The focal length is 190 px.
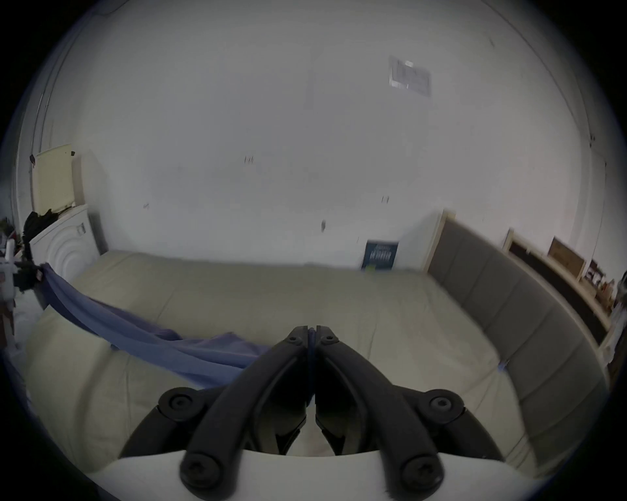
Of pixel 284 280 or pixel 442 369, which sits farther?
pixel 284 280

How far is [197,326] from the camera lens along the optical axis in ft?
1.512

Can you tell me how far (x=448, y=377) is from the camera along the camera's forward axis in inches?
13.00

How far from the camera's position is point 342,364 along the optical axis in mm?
70

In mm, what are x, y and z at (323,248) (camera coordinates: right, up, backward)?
(45, 10, -876)

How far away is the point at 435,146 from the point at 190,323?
120.1cm

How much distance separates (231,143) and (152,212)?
59.0cm

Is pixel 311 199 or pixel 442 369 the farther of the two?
pixel 311 199

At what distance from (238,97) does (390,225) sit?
89.0 cm

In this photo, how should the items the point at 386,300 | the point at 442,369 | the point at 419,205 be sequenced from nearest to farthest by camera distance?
1. the point at 442,369
2. the point at 386,300
3. the point at 419,205

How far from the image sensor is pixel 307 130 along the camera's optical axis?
0.634 metres

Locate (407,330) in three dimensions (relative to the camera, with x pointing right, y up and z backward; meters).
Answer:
(0.295, -0.252, -0.502)

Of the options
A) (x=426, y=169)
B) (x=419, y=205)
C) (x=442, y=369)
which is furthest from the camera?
(x=419, y=205)

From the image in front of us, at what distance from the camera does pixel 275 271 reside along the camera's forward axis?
78.0 centimetres

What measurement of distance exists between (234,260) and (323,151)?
64.7cm

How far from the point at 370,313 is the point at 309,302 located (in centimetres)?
21.1

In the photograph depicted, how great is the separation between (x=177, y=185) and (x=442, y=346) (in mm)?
1231

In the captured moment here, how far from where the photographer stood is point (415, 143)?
2.141ft

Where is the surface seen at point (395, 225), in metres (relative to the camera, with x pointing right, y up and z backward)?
(0.395, 0.122, -0.834)

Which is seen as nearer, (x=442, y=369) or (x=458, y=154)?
(x=442, y=369)

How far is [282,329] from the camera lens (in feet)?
1.652

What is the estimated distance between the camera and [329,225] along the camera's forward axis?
2.705 feet

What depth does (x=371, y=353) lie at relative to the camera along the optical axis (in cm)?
43.9
